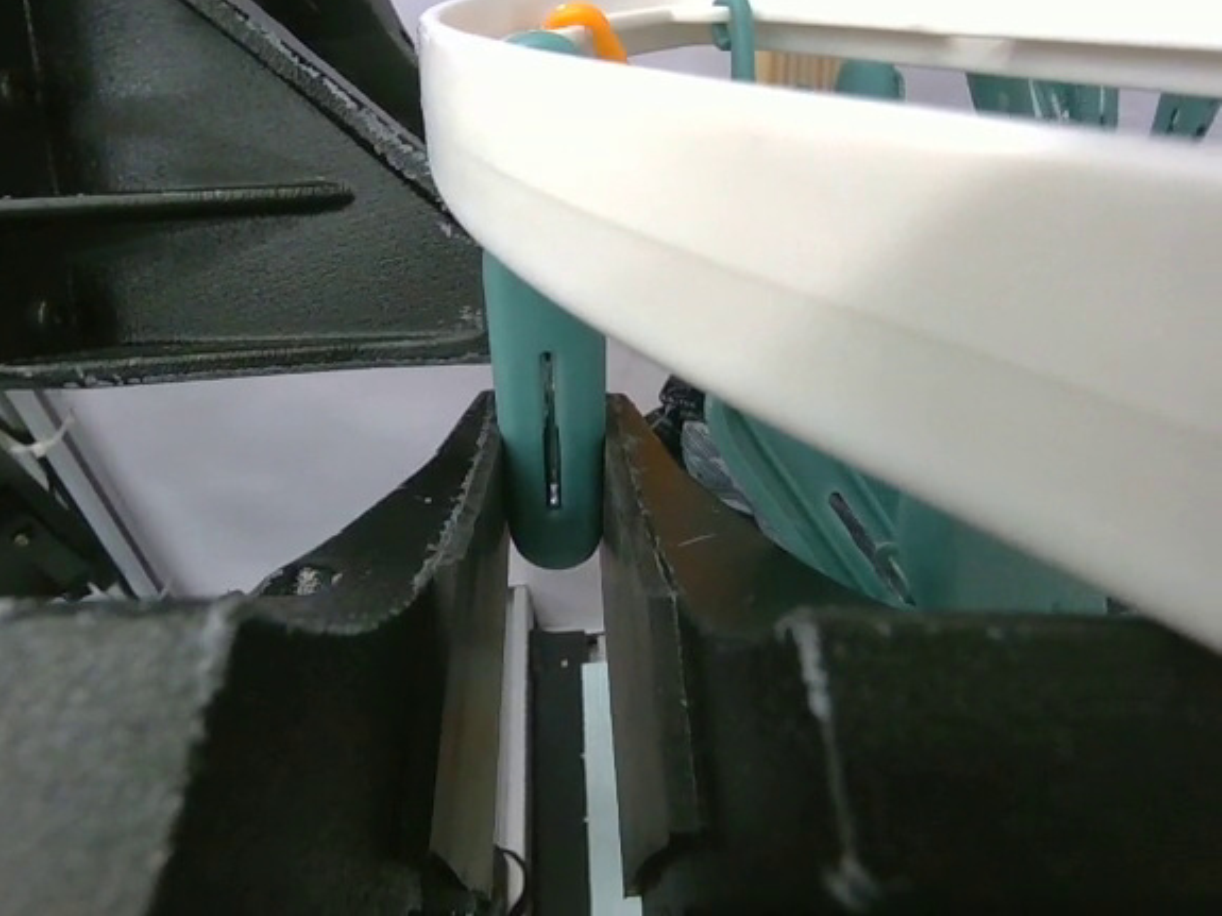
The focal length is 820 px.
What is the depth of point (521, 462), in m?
0.130
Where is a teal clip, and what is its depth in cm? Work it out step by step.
Position in the image: (549, 360)
Edge pixels: (498, 413), (604, 403)
Apparent span = sqrt((604 - 498)**2 + (413 - 403)**2) = 106 px
True span ~ 1.6 cm
Distance from the camera = focal length * true span / apparent span = 820 * 1.6 / 106 = 12.4 cm
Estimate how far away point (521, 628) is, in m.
0.548
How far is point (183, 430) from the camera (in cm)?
55.7
